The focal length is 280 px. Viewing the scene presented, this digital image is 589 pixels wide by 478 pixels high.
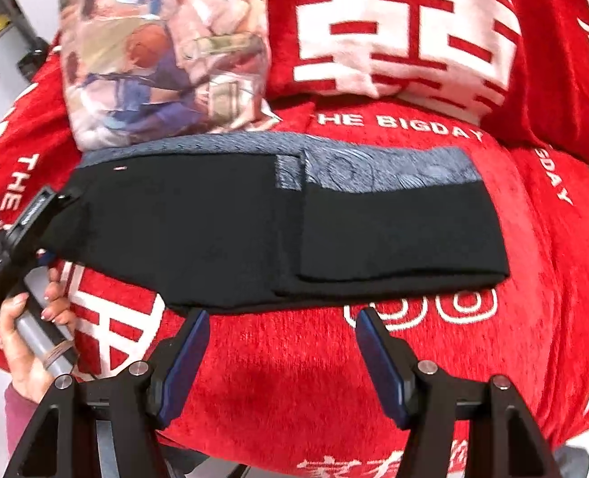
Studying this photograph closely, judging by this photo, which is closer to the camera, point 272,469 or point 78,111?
point 272,469

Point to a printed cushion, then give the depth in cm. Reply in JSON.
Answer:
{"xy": [163, 44], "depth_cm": 24.3}

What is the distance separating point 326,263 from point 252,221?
92mm

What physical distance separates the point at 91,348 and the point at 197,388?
15.0 centimetres

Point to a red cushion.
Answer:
(401, 17)

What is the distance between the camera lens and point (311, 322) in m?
0.237

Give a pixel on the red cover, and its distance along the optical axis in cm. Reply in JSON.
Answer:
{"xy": [289, 386], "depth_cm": 21.7}

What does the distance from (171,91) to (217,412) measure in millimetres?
369

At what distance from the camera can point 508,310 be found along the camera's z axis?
228 millimetres

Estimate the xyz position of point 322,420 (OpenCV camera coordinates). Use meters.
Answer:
(0.027, 0.161, 0.208)

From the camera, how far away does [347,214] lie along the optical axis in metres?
0.233

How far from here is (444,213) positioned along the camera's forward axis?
0.230 meters

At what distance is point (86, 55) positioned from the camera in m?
0.241

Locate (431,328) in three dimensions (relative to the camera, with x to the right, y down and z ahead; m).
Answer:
(0.129, 0.082, 0.226)

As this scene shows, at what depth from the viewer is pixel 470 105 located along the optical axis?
360 millimetres

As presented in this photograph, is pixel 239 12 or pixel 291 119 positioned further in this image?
pixel 291 119

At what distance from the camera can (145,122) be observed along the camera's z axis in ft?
1.047

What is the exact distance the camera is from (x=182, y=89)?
0.957 ft

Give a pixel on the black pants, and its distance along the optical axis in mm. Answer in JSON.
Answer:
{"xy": [289, 228], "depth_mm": 244}

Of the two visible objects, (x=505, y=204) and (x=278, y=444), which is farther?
(x=505, y=204)

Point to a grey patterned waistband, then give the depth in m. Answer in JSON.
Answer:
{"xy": [379, 170], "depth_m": 0.260}

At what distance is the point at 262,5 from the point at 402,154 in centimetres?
25.0
